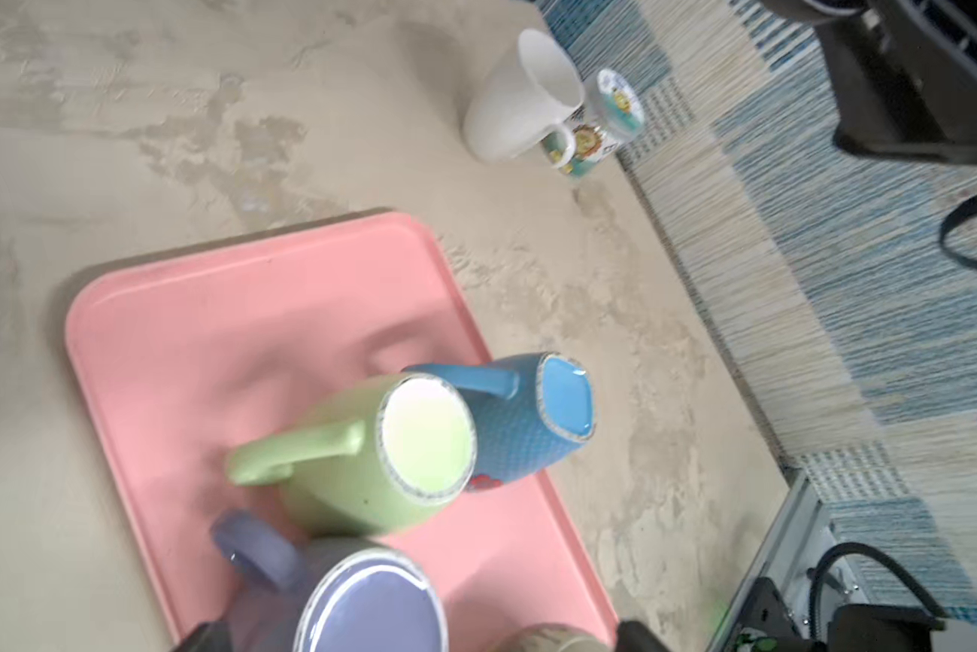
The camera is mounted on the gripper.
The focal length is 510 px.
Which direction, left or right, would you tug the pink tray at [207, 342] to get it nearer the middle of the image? right
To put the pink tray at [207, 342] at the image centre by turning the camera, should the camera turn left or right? left
